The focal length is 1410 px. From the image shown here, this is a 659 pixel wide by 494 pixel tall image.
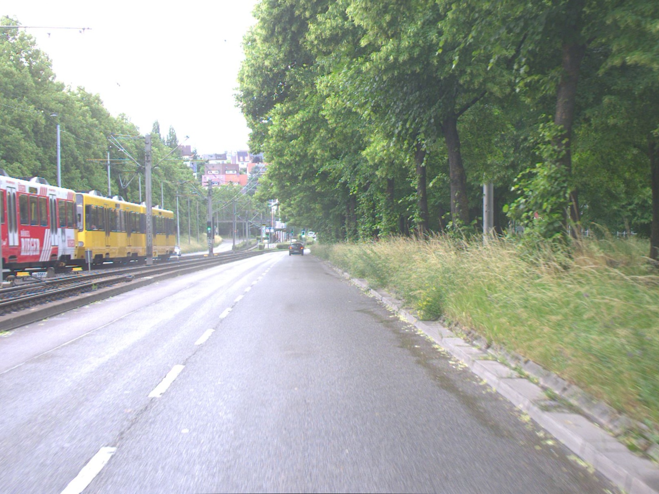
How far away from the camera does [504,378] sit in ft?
44.7

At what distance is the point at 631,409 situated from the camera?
9.47 meters

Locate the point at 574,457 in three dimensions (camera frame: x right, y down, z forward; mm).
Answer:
(1655, 1410, 9565)

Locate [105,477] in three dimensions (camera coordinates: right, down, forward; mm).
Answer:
(-1376, 1402, 8633)

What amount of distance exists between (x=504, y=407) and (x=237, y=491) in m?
4.34

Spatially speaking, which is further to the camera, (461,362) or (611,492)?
(461,362)

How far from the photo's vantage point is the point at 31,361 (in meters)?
16.1

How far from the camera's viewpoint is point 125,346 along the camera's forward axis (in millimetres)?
18383

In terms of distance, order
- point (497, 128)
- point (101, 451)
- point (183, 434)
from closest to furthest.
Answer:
point (101, 451) < point (183, 434) < point (497, 128)

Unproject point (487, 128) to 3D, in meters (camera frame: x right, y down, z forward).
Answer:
(4.67, -3.47, 41.72)

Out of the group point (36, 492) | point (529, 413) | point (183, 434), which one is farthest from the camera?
point (529, 413)

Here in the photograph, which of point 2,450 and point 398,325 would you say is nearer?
point 2,450

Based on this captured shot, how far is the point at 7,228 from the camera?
132 ft

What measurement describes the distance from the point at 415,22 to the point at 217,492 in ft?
50.6

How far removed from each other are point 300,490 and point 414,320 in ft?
50.6

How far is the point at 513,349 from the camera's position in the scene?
15.5 meters

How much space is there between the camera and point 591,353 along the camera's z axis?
10.9 meters

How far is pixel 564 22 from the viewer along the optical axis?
19.6m

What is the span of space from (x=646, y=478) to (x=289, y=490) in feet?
6.68

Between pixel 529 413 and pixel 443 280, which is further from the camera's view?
pixel 443 280

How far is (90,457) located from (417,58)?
689 inches

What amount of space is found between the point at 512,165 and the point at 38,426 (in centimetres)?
3867

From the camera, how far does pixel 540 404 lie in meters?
11.5
